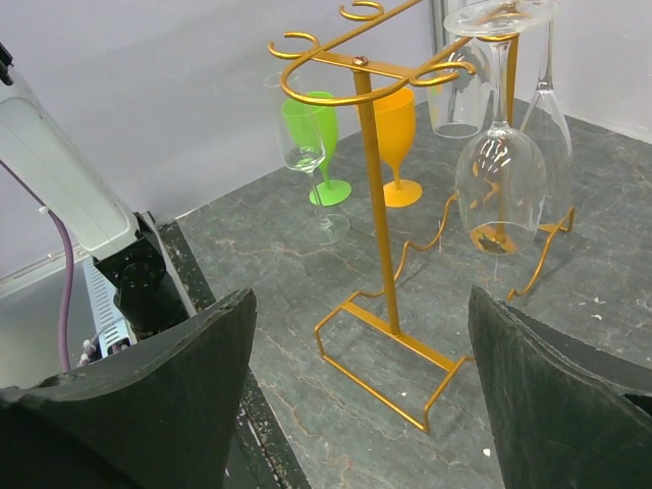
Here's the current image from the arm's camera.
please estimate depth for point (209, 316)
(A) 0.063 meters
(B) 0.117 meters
(B) 0.117 meters
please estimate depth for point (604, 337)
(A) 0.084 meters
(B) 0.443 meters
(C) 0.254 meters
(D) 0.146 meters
(B) 0.443 meters
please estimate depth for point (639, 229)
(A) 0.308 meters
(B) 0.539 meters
(B) 0.539 meters
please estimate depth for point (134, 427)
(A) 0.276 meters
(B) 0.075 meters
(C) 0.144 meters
(B) 0.075 meters
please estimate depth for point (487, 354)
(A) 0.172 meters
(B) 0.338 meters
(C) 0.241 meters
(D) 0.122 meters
(D) 0.122 meters
